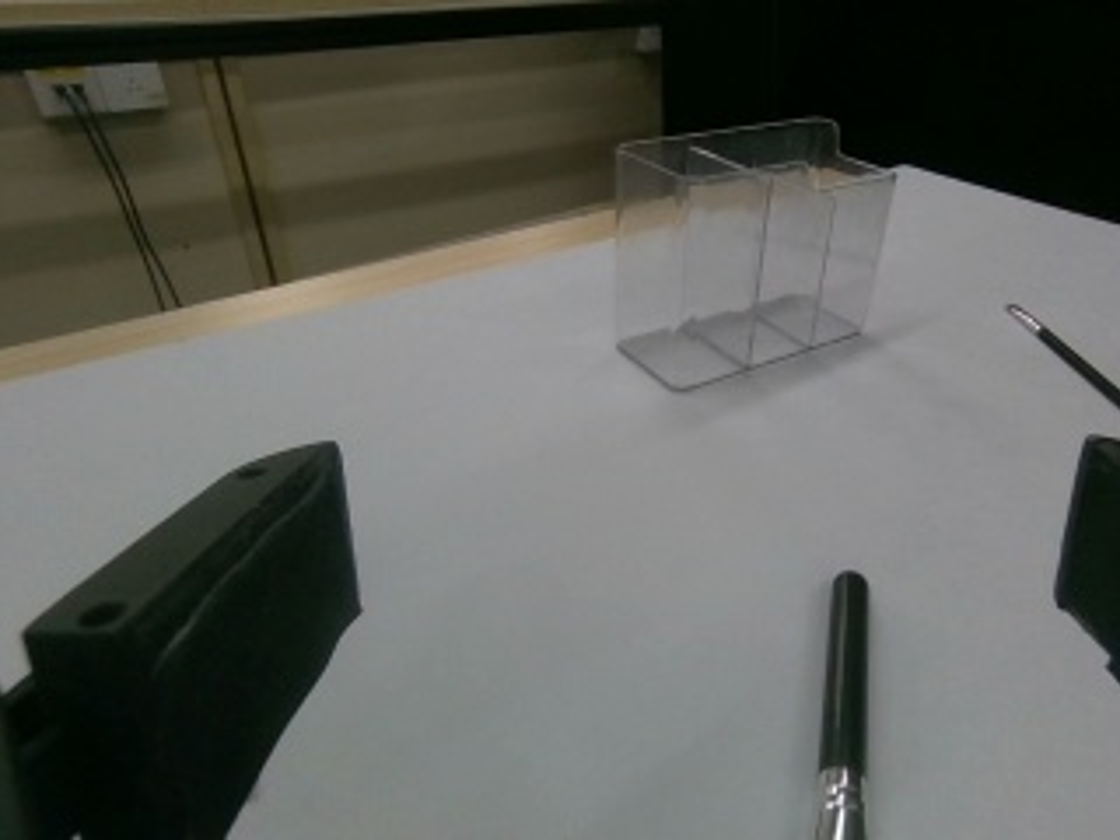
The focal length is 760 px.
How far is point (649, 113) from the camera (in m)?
1.810
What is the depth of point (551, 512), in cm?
28.2
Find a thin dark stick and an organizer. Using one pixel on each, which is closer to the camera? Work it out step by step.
Thin dark stick: at (1020, 313), depth: about 42.8 cm
Organizer: at (750, 211), depth: about 32.2 cm
Depths: 32.2 < 42.8
Closer to the camera: organizer
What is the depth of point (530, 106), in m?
1.618
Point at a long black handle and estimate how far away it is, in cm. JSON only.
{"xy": [845, 715], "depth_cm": 20.0}
